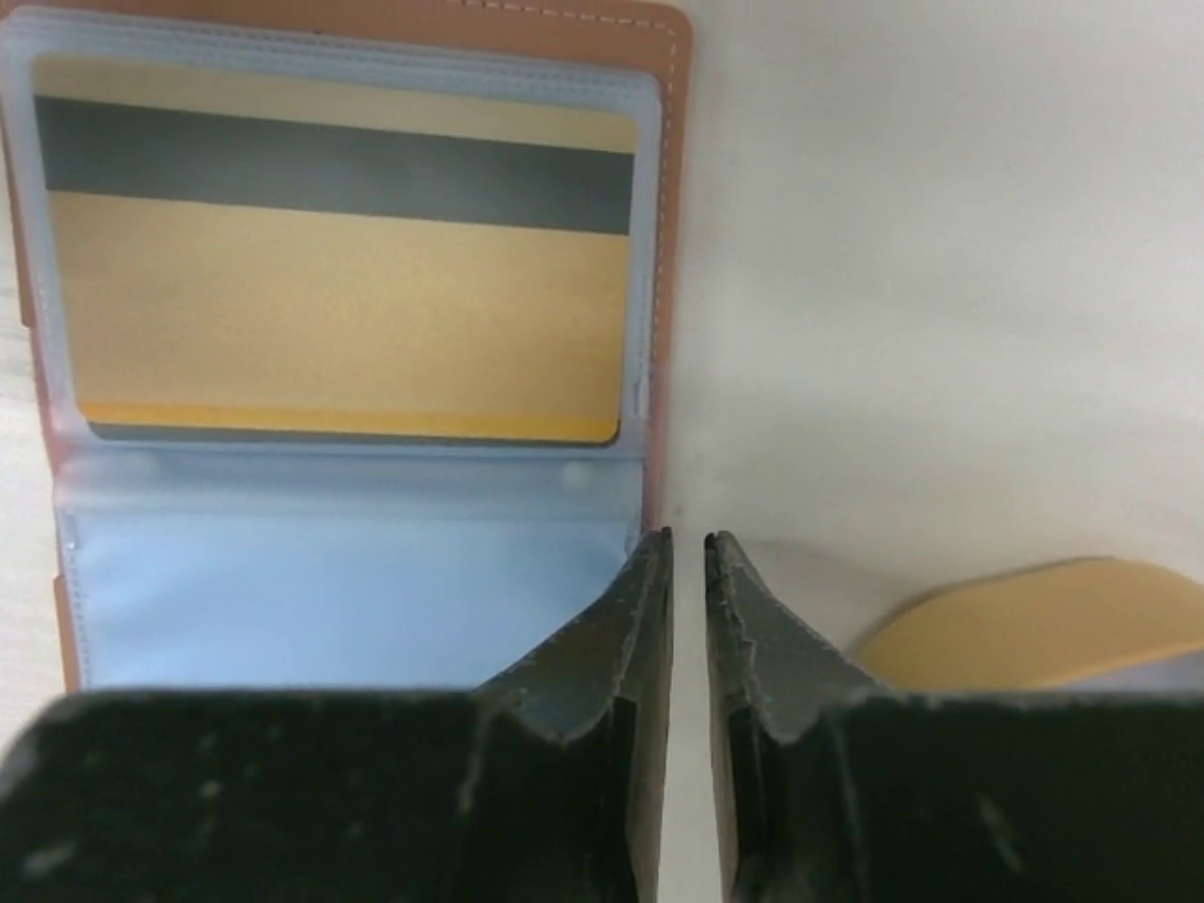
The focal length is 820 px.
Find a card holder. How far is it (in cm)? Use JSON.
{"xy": [348, 196], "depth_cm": 12.7}
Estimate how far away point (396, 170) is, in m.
0.127
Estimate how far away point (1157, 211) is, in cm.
16.1
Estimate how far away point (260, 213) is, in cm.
12.5
